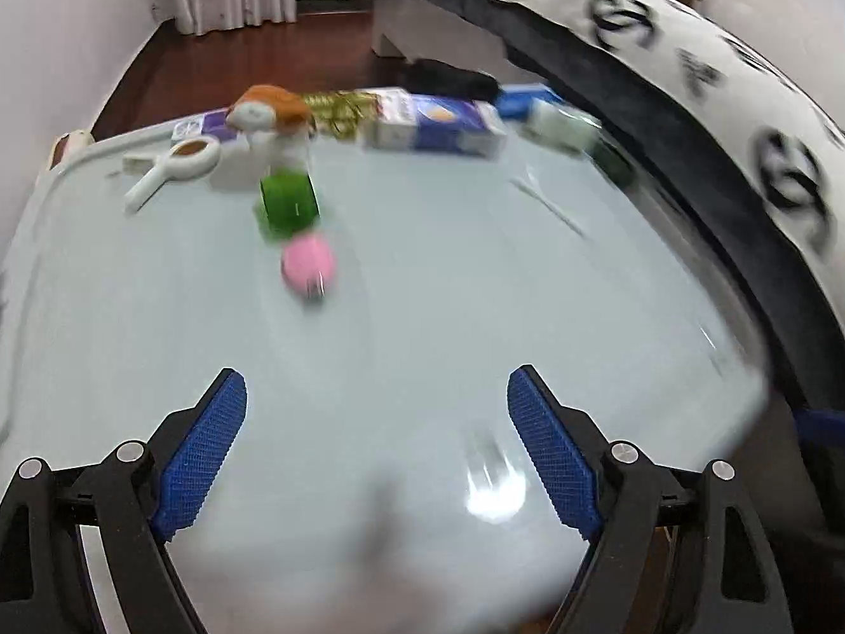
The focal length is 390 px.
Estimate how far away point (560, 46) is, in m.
0.40
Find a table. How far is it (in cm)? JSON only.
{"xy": [440, 344], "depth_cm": 22.6}
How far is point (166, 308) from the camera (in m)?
0.22
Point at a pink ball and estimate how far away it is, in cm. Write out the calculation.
Position in the image: (308, 266)
Edge pixels: (281, 265), (335, 265)
Apparent size = 335 - 281 = 54 px
Actual size ≈ 3.6 cm
Distance = focal length · actual size / apparent size = 390 · 3.6 / 54 = 26.0 cm
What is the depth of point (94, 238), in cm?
25.1
